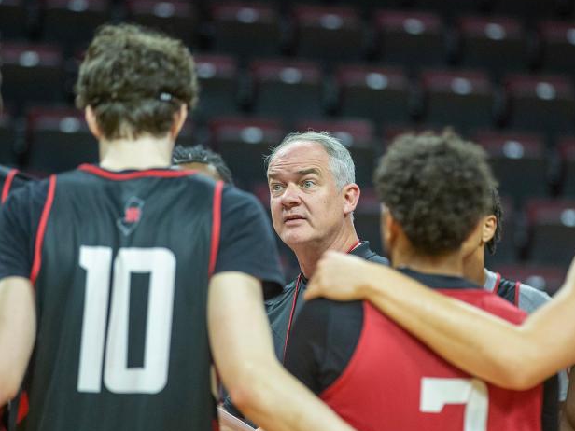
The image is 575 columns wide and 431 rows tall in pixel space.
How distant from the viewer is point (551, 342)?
4404 mm

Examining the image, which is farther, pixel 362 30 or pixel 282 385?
pixel 362 30

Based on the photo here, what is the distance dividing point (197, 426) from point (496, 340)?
0.70 metres

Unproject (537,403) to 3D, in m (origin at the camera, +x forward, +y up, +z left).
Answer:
(4.65, -0.43, -0.56)

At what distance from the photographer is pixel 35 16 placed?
19461 millimetres

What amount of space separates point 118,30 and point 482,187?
99cm

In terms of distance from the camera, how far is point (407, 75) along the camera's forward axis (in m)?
19.8

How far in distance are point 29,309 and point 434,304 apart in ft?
2.88

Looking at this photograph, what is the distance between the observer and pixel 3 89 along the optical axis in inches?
692

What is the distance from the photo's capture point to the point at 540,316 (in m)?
4.49

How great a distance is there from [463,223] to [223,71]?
1378 centimetres

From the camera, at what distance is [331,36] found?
1988 centimetres

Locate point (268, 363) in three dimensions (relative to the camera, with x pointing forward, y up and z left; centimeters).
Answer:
(434, -31, 4)

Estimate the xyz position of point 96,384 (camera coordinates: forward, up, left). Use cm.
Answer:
(451, -37, 42)

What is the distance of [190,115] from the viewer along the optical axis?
17680 millimetres

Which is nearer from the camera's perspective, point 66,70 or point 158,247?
point 158,247

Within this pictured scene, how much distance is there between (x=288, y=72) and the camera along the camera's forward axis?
60.2ft

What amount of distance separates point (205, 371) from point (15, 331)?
17.6 inches

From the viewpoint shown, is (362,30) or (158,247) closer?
(158,247)

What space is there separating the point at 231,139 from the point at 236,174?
0.30m

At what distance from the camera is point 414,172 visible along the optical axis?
4.53 meters
